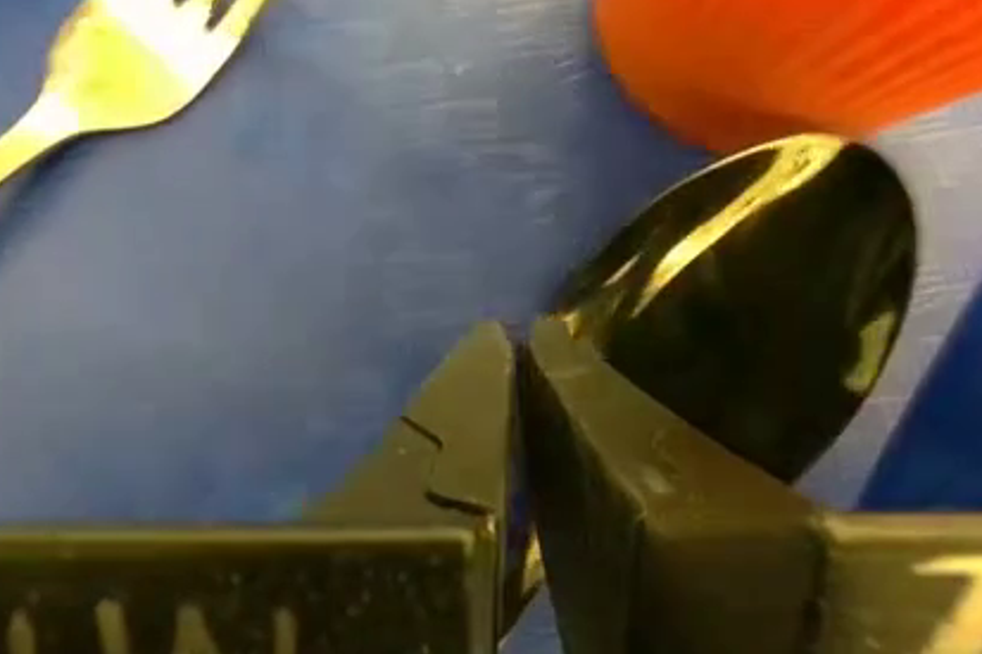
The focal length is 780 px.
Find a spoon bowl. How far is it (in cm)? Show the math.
Location: (745, 310)
Edge pixels: (657, 197), (885, 364)
Apparent span = sqrt((885 - 657)^2 + (364 - 197)^2) = 283 px
Physical span ≈ 4.2 cm
Distance = focal length * physical span / apparent span = 780 * 4.2 / 283 = 11.6 cm
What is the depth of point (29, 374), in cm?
11.5
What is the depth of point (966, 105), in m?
0.13
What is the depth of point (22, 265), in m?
0.12
